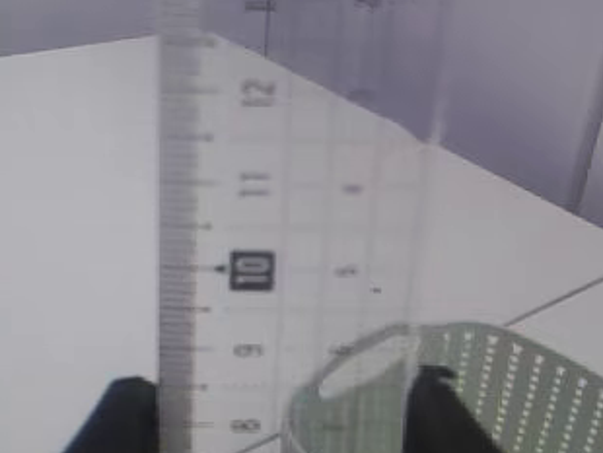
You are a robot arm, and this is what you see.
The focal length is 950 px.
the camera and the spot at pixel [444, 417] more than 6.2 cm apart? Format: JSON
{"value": true}
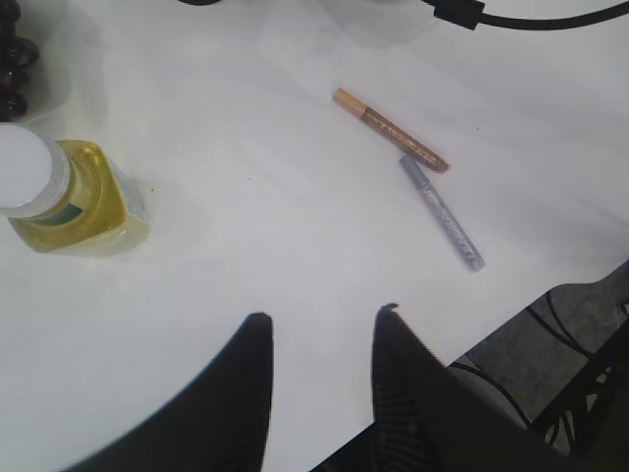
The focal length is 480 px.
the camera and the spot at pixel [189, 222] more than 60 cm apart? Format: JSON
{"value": false}
